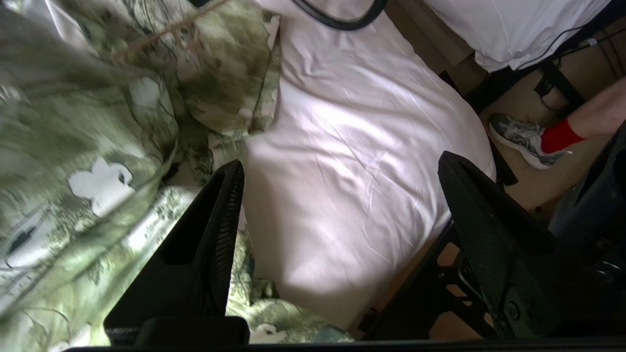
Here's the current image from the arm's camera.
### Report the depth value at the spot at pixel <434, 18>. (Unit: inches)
Close to 42.1 in.

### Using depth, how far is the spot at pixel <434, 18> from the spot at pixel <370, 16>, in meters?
They're about 0.791 m apart.

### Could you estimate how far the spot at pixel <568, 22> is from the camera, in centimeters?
73.6 cm.

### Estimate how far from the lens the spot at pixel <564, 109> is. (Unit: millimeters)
The depth is 1298 mm.

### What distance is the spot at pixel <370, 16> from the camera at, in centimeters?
Looks like 43.0 cm.

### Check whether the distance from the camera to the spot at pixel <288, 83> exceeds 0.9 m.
No.

